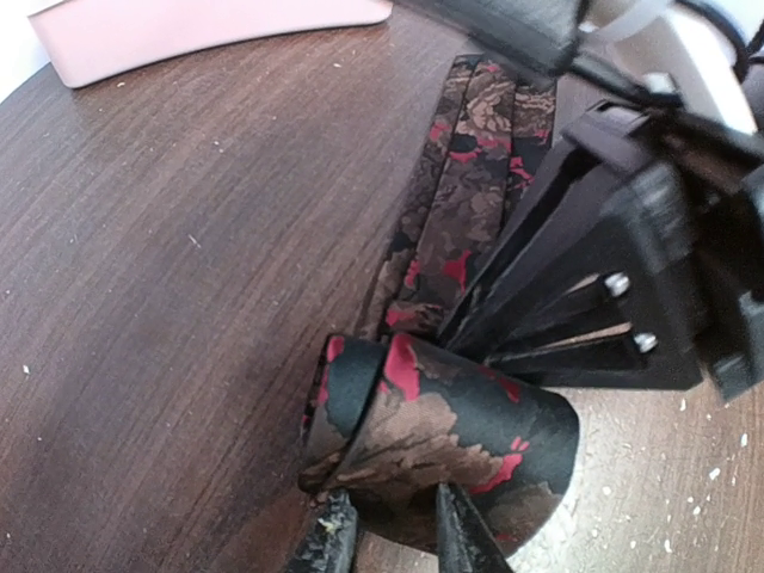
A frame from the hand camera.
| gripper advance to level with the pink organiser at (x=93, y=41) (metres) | 0.193 |
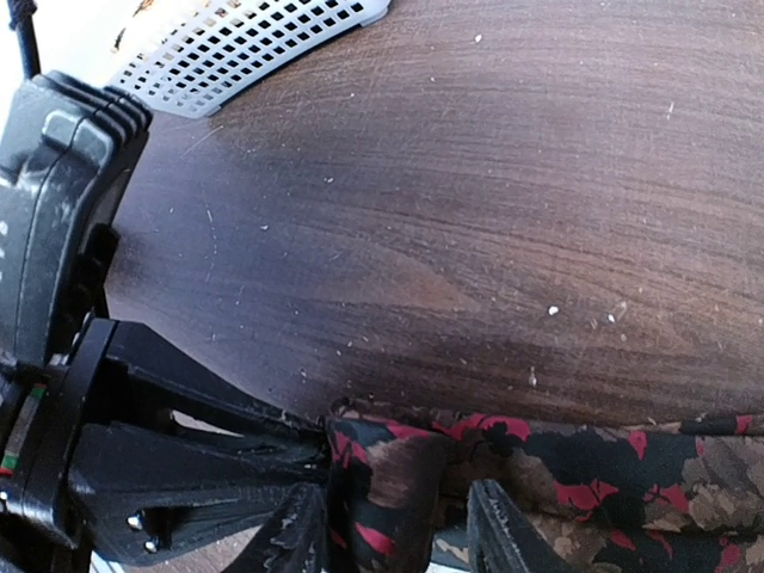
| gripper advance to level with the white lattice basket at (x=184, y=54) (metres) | 0.193 |
